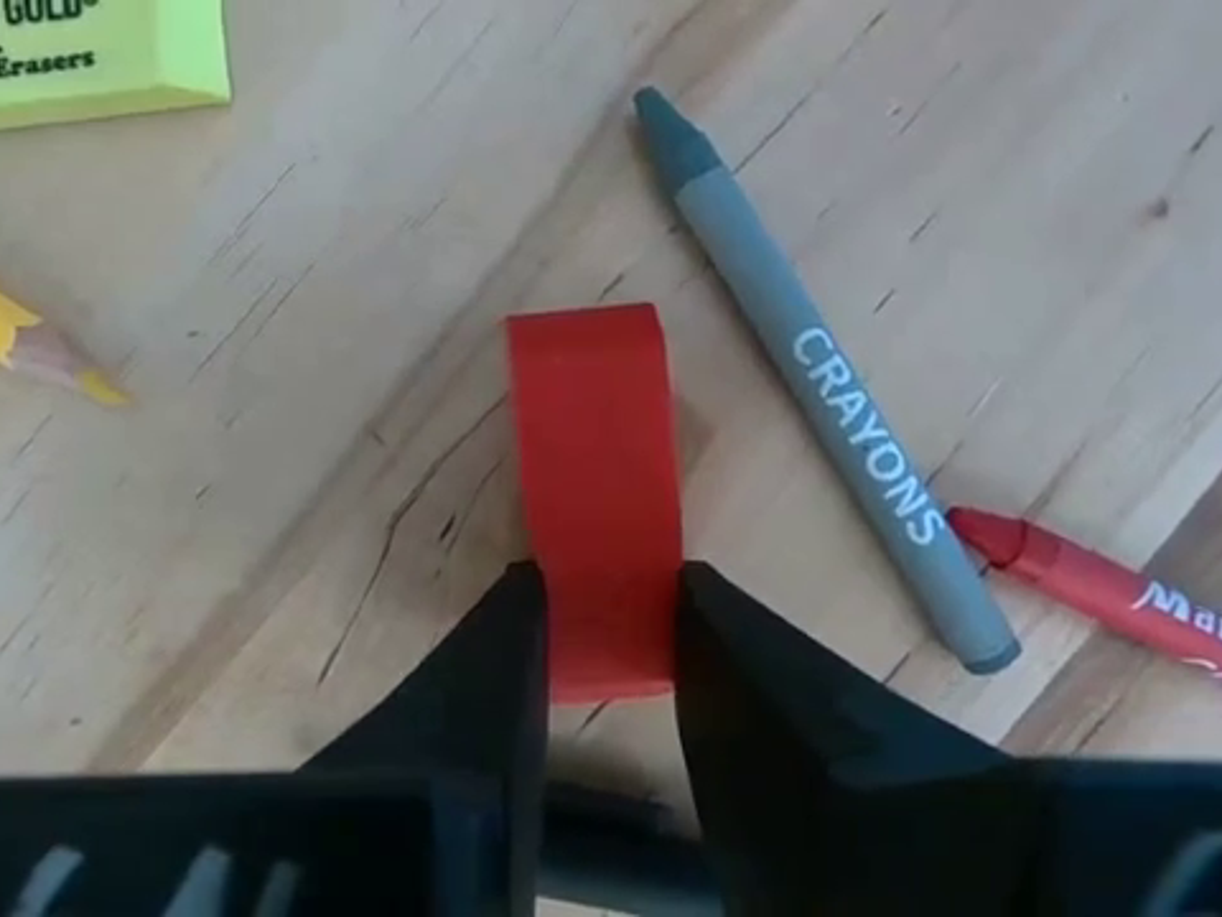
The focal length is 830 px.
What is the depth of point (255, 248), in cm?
10.0
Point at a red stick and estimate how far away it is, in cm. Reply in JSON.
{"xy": [1073, 574], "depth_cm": 10.1}
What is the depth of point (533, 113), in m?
0.101
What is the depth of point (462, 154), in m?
0.101
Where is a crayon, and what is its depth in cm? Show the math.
Pixel: (864, 449)
Opposite edges: (643, 89), (999, 669)
Size in pixels = √((999 − 643)² + (669 − 89)²) = 681 px
Real size ≈ 8.4 cm
Distance = focal length × real size / size in pixels = 830 × 8.4 / 681 = 10.2 cm
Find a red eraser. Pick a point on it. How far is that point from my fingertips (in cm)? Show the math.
Where the fingertips would meet: at (619, 601), depth ≈ 10.9 cm
Red eraser: at (591, 406), depth ≈ 9.6 cm
Ahead = object depth − fingertip depth = 9.6 − 10.9 = -1.3 cm
Right of the fingertips ≈ -0.4 cm
Down from the fingertips ≈ -2.5 cm
Distance = √(ahead² + right² + down²) = √((-1.3)² + (-0.4)² + (-2.5)²) = 2.8 cm
